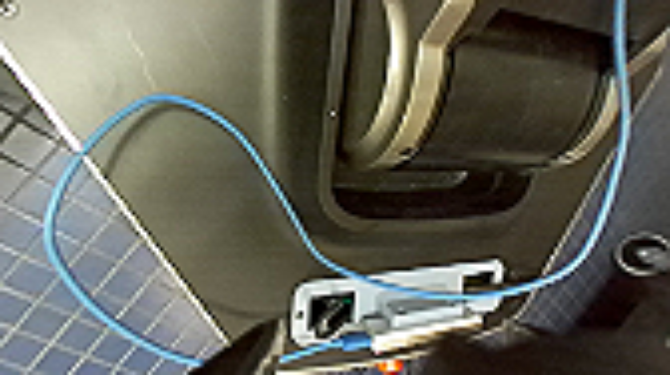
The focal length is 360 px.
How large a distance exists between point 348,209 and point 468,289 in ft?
0.517

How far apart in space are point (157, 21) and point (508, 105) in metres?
0.208

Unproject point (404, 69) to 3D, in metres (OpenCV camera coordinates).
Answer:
(0.038, -0.065, 0.180)

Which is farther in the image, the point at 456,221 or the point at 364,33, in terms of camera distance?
the point at 456,221

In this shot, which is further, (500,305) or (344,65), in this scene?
(500,305)

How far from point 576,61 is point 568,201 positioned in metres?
0.202

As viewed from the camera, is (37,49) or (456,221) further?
(456,221)

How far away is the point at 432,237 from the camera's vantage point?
30.4 cm

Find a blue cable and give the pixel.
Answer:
(201, 109)

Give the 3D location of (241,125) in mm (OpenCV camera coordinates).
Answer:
(-58, -47, 232)

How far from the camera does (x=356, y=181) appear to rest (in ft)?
1.031

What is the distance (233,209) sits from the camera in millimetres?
239

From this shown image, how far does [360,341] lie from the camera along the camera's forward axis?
0.270 meters

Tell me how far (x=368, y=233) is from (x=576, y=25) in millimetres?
177

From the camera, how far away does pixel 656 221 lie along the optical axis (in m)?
1.065

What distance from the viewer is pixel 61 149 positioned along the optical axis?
45.5 cm

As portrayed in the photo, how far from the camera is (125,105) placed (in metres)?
0.206

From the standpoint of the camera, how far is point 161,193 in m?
0.220
